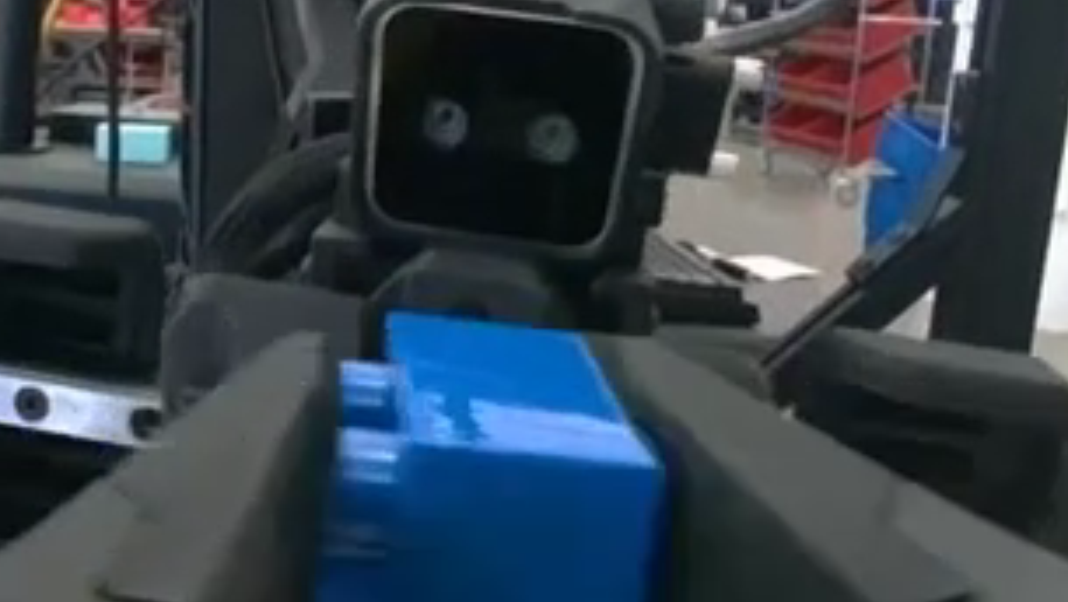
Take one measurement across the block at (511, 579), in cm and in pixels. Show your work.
Actual span ≈ 2.5 cm
Endpoints: (324, 554), (647, 598)
Span in the image = sqrt((647 - 324)^2 + (598 - 554)^2) = 326 px
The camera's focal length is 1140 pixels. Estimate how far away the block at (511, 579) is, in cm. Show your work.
Distance from the camera = focal length * actual span / span in the image = 1140 * 2.5 / 326 = 8.7 cm
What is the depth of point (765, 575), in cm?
7.3
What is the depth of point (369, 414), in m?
0.095
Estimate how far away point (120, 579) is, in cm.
6.2
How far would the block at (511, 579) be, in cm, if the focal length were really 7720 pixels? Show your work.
Distance from the camera = focal length * actual span / span in the image = 7720 * 2.5 / 326 = 59.2 cm
